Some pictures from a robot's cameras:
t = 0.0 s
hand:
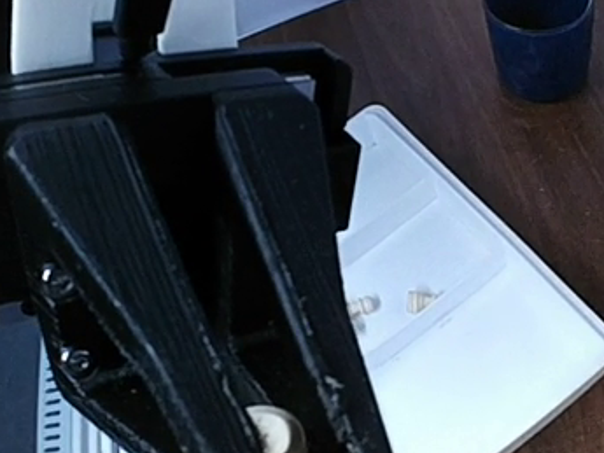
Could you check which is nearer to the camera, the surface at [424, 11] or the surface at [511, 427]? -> Closer: the surface at [511, 427]
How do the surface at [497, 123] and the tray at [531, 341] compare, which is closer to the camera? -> I'd say the tray at [531, 341].
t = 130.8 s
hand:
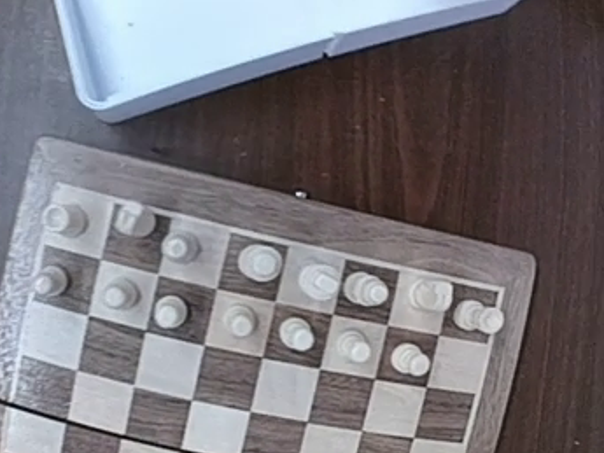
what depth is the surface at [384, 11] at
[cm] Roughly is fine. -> 34 cm.
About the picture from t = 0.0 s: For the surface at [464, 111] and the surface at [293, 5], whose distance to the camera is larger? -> The surface at [293, 5], it's more distant.
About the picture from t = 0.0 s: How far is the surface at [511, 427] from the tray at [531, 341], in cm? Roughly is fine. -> Roughly 6 cm in a straight line.
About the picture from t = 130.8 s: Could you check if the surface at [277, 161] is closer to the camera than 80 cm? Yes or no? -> yes
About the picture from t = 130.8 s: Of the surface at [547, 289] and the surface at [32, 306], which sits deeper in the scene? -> It's the surface at [547, 289].
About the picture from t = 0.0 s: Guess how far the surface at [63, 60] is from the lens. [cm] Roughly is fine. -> Depth: 12 cm.
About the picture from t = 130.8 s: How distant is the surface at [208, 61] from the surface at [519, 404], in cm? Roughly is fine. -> approx 28 cm
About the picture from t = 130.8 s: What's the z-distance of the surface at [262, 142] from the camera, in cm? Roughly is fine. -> It's roughly 33 cm from the lens.
